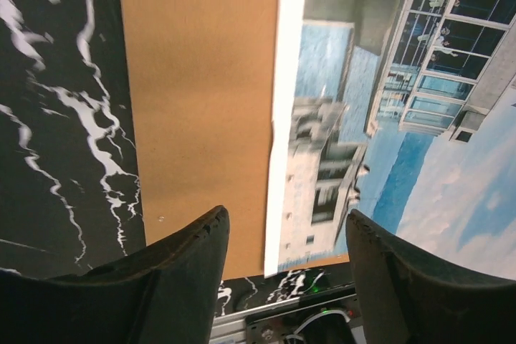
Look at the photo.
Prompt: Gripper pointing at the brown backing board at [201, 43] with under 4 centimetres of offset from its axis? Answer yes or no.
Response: no

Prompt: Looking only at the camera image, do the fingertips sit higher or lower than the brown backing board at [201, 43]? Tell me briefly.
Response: The fingertips are lower in the camera image.

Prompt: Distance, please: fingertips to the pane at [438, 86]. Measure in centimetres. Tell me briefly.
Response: Distance is 17.6 centimetres.

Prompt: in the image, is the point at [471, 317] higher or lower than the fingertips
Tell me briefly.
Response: The point at [471, 317] is lower in the image.

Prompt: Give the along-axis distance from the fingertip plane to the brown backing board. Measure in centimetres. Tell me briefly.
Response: 8.5 centimetres along the approach axis.

